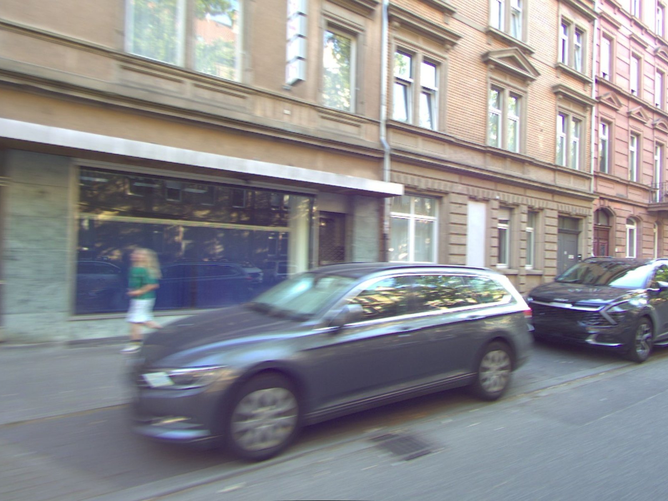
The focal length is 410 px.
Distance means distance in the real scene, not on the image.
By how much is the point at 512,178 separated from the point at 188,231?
10468 millimetres

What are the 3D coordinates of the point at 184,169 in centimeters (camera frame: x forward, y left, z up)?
(795, 291, 151)

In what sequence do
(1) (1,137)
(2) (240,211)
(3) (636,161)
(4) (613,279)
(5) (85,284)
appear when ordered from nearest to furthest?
(1) (1,137) < (5) (85,284) < (4) (613,279) < (2) (240,211) < (3) (636,161)

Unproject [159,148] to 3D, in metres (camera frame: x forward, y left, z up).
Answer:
(6.89, 2.95, 1.66)

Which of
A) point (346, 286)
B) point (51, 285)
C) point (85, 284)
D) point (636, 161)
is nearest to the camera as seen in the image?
point (346, 286)

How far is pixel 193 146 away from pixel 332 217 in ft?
15.5

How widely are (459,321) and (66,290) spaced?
20.6 ft

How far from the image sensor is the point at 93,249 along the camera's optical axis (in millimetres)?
7572

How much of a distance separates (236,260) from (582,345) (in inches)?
274

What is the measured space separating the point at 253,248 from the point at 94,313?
133 inches

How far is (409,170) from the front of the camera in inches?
439

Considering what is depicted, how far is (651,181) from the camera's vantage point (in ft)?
70.1

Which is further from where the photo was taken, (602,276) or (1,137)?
(602,276)

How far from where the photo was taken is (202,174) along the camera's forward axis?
809 cm

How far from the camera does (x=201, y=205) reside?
1259 cm

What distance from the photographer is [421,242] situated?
12.5 metres

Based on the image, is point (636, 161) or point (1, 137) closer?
point (1, 137)

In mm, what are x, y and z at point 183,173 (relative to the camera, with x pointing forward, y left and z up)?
(7878, 2899, 1418)

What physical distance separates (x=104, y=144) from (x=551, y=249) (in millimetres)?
14631

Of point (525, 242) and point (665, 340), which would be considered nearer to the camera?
point (665, 340)

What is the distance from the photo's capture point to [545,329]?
703 cm

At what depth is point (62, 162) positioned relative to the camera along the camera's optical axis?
6.77 meters

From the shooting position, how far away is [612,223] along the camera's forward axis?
18274 mm
